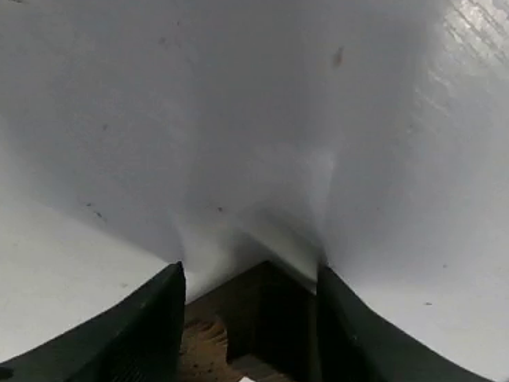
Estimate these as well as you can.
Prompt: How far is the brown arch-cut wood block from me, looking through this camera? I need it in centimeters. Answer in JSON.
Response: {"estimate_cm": 13.3}

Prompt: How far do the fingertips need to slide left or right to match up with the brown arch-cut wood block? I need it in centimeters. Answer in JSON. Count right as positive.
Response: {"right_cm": 0.1}

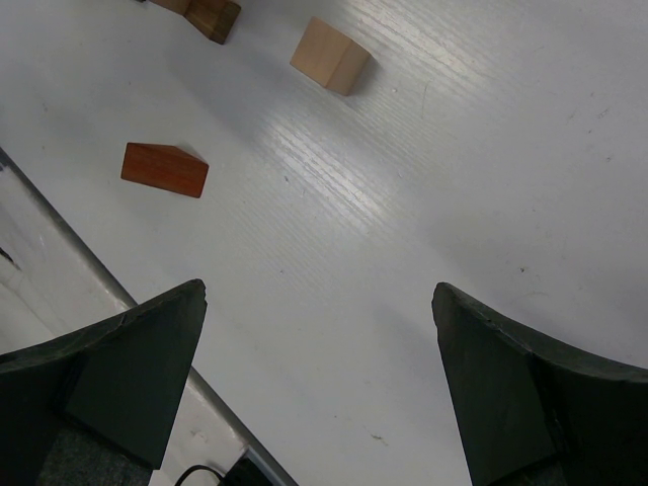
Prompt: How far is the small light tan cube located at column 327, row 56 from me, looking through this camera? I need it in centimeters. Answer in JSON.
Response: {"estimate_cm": 22.3}

